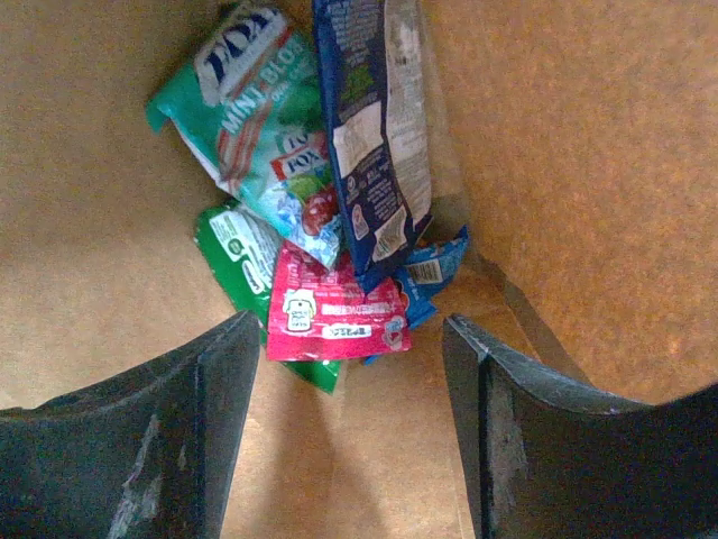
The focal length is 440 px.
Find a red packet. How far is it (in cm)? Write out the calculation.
Pixel: (322, 317)
Edges: (272, 300), (401, 300)
Size in pixels = 401 - 272 = 129 px
Real size: about 7.9 cm
Depth = focal length * real size / size in pixels = 440 * 7.9 / 129 = 26.9 cm
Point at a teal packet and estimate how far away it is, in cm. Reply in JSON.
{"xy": [242, 103], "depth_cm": 23.2}
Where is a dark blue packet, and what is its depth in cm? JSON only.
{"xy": [367, 39], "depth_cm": 21.8}
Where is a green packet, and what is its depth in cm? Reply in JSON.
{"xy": [238, 244], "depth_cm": 25.8}
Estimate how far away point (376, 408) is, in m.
0.265
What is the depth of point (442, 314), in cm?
32.1
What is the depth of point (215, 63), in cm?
22.0
